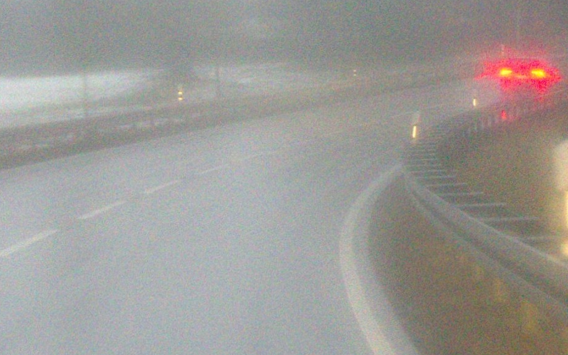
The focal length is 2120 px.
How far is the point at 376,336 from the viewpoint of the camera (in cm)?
1443

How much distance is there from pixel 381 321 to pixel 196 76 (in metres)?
43.5

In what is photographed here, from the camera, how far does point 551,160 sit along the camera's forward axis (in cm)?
1008

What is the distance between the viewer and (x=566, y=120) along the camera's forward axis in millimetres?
10020

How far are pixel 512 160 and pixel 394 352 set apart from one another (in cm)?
375

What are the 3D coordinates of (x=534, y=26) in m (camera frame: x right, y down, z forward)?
(1.19, -0.71, 10.09)

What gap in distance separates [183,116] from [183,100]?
485mm

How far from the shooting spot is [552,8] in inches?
390

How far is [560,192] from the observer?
1004 cm

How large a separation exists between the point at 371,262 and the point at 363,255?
33.2 inches

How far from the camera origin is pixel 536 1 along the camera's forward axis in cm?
999

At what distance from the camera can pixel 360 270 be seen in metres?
19.4

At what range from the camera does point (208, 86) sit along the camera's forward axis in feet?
192

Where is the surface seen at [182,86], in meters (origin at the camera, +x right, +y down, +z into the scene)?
(-2.82, -2.50, 58.55)

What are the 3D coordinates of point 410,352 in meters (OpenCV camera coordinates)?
(0.79, 1.09, 13.40)

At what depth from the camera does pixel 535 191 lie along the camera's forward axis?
10.1 meters

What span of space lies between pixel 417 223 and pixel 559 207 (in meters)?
0.67
